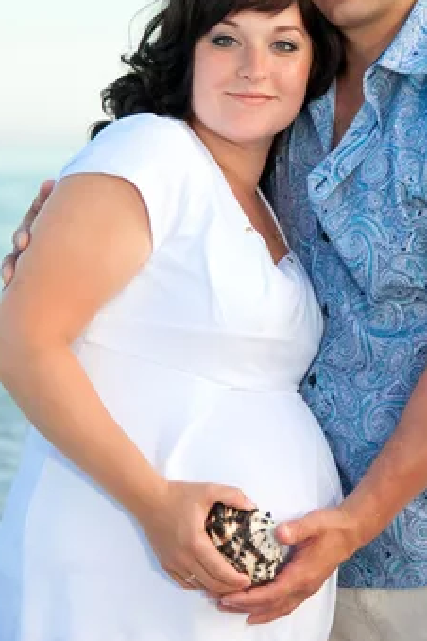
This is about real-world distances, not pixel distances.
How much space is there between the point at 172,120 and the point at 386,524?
79 cm

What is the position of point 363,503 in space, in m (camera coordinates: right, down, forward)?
(0.25, 0.30, 2.49)

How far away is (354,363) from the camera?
8.77 ft

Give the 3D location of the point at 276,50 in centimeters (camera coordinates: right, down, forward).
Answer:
(12, -49, 270)

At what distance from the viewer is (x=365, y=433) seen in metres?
2.66

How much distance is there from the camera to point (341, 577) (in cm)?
279

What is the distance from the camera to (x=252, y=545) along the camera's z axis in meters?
2.36

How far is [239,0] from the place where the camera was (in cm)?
267

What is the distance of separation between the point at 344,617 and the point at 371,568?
5.7 inches

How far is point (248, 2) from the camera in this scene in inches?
105

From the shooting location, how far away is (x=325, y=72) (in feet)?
9.14

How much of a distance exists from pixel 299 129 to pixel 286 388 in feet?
1.75

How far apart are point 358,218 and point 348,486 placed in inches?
19.1

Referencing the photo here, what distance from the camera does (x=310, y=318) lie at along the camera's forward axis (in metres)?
2.68

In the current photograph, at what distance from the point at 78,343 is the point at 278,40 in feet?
2.20

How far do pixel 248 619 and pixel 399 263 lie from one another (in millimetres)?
655

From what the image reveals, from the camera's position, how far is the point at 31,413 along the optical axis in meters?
2.44

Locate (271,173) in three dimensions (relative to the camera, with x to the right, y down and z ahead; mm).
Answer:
(113, -290, 2918)
